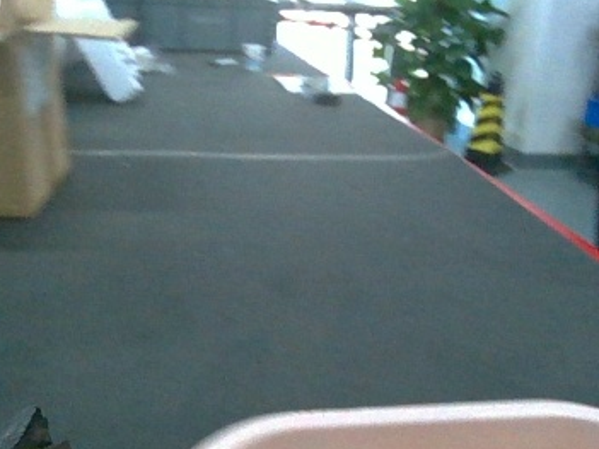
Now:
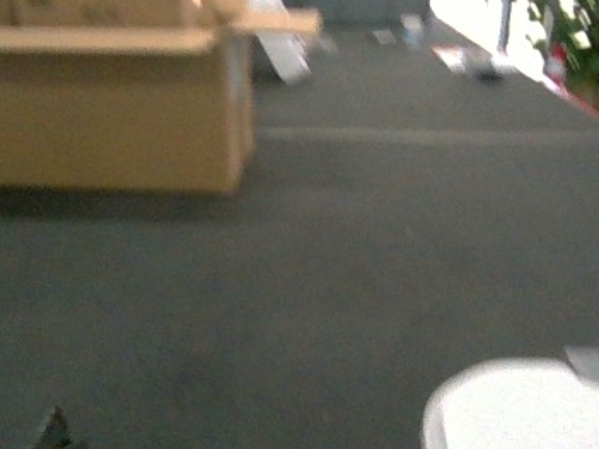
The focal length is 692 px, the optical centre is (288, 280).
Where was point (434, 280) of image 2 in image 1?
[253, 306]
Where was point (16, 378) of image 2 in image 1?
out of view
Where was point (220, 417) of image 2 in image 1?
out of view
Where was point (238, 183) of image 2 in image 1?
[43, 206]
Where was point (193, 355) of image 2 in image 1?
out of view
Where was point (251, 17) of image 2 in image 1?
[56, 23]
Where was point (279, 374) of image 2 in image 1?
[55, 426]
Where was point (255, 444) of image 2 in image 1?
out of view
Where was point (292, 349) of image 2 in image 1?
[77, 393]
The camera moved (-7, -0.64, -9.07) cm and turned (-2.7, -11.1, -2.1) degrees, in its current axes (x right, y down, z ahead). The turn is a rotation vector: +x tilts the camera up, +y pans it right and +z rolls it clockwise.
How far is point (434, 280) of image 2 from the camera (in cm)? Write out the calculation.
In image 1: (253, 306)
Lens distortion: small
Without the rotation = (253, 306) rotated by (2.7, 11.1, 2.1) degrees = (387, 275)
Parallax in x = 387 - 434 = -47 px
Pixels from centre = 387 - 288 = 99 px
Depth = (focal length · move right - pixels from centre · move ahead) / parallax = (692 · (-7) - 99 · (-9.07)) / (-47) = (-4844 - (-897.93)) / (-47) = -3946.07 / (-47) = 84.0 cm
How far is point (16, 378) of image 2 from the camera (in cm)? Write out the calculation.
In image 1: out of view, so can't triangulate
Depth ≈ 66.5 cm
